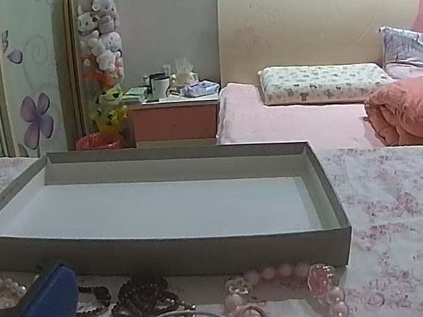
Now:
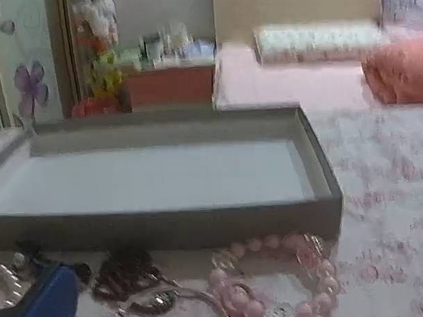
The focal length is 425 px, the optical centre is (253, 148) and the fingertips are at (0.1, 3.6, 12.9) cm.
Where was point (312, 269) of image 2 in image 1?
[322, 295]
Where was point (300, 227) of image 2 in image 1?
[310, 257]
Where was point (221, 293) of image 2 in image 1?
[237, 316]
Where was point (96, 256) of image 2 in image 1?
[115, 280]
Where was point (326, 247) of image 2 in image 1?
[335, 274]
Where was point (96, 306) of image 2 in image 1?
out of view
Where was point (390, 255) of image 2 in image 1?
[395, 283]
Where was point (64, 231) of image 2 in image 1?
[82, 255]
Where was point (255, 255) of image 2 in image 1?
[268, 282]
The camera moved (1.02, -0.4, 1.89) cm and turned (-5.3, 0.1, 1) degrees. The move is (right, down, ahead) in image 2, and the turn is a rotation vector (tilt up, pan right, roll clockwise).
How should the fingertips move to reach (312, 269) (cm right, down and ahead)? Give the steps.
In image 1: (322, 295)
Lens distortion: too large to triangulate
Depth by eye ≈ 26.9 cm
Right of the camera ≈ 3.9 cm
Down from the camera ≈ 7.9 cm
Offset = (right, down, depth) − fingertips = (3.9, 7.9, 26.9) − (0.1, 3.6, 12.9) = (3.8, 4.3, 14.0) cm
Between the fingers? no
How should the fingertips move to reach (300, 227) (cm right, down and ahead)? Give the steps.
In image 1: (310, 257)
Lens distortion: too large to triangulate
Depth by eye ≈ 29.4 cm
Right of the camera = (x − centre x) × depth ÷ focal length = (300 − 253) × 29.4 ÷ 425 = 3.3 cm
Down from the camera = (y − centre y) × depth ÷ focal length = (227 − 148) × 29.4 ÷ 425 = 5.5 cm
Offset = (right, down, depth) − fingertips = (3.3, 5.5, 29.4) − (0.1, 3.6, 12.9) = (3.2, 1.9, 16.5) cm
Between the fingers? no
